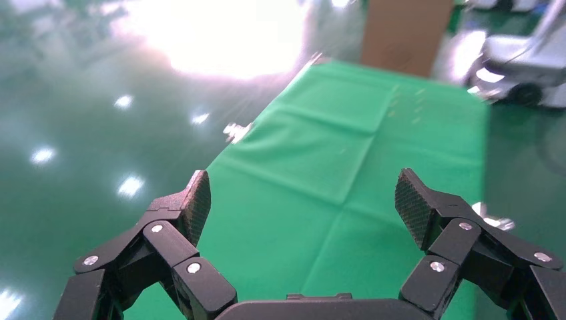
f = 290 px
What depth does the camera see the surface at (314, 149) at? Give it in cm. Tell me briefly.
The camera is separated from the surface at (314, 149) by 70.5cm.
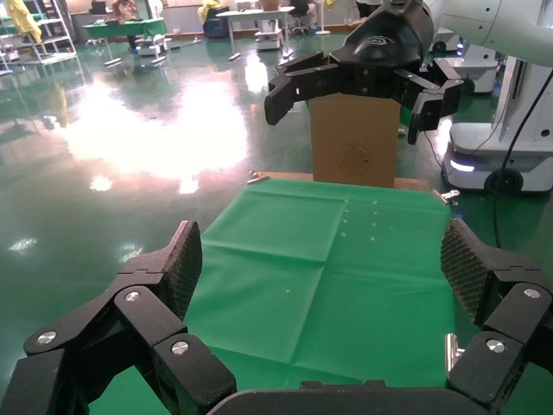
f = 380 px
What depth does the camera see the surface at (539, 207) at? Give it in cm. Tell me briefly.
The camera is separated from the surface at (539, 207) by 178.6cm.
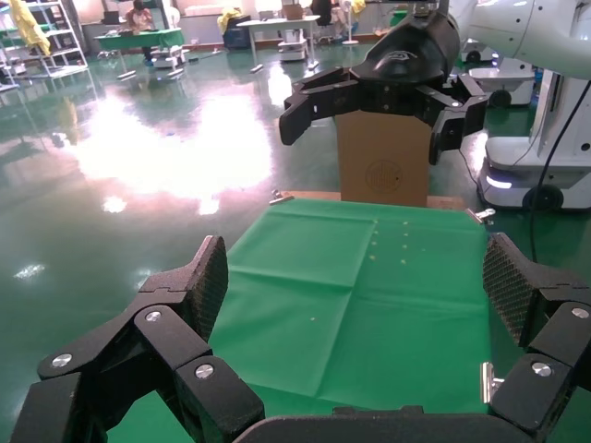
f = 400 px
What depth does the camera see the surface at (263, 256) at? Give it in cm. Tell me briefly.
The camera is separated from the surface at (263, 256) by 90.3cm.
